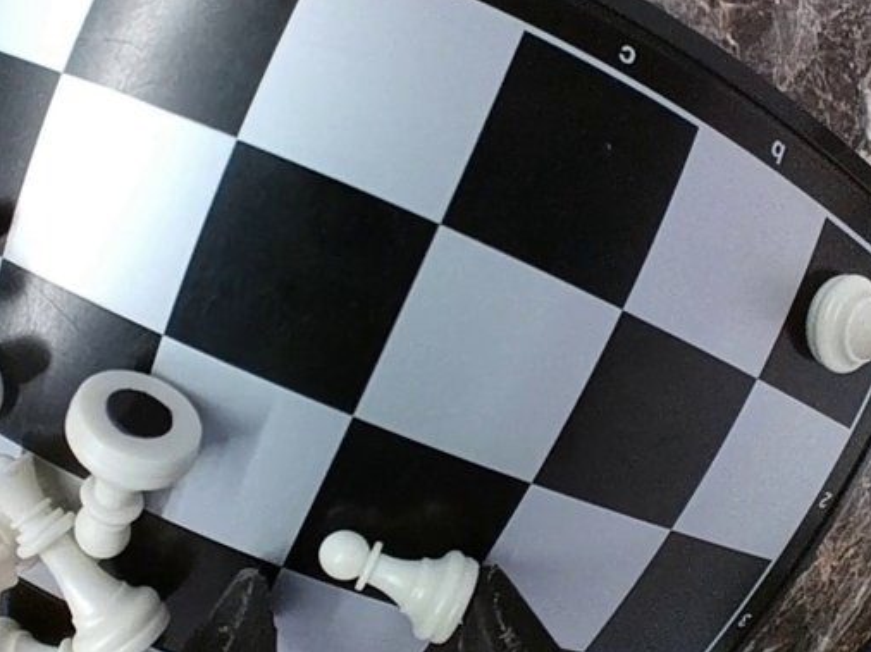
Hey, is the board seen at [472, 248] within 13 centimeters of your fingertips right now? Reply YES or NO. YES
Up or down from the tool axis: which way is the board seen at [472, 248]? up
